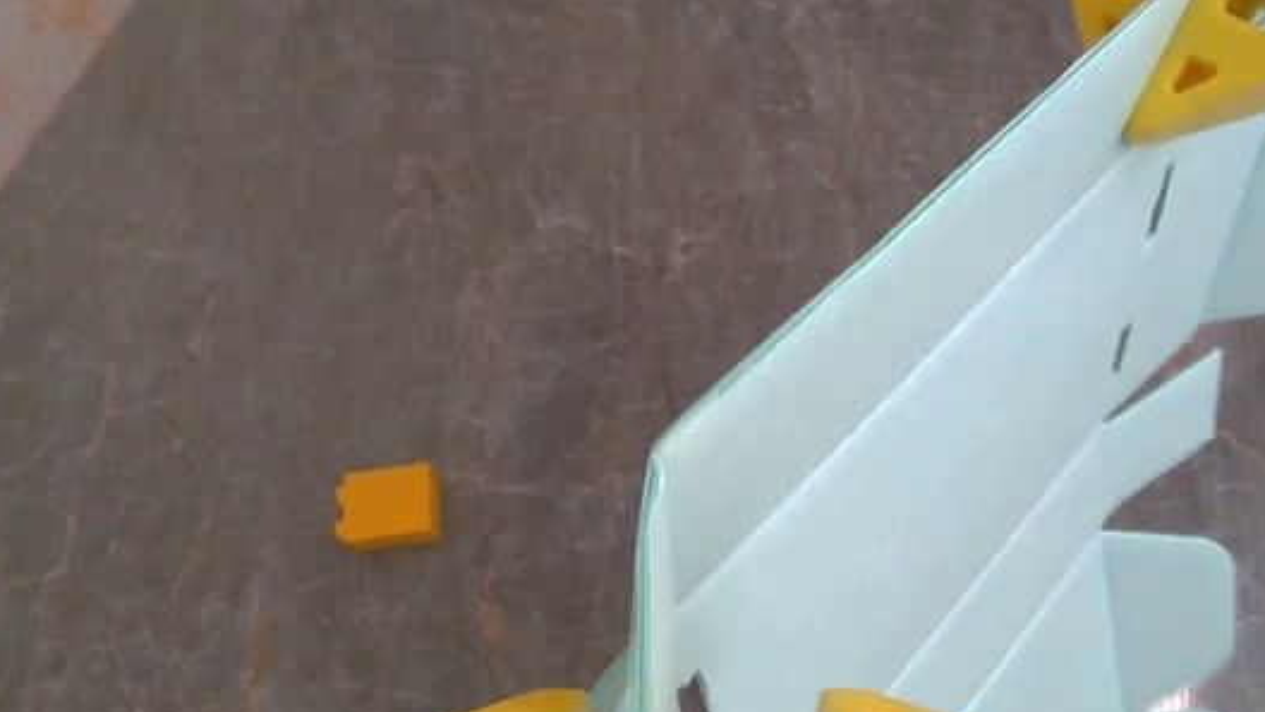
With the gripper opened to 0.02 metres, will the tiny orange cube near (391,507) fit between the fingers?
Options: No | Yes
No

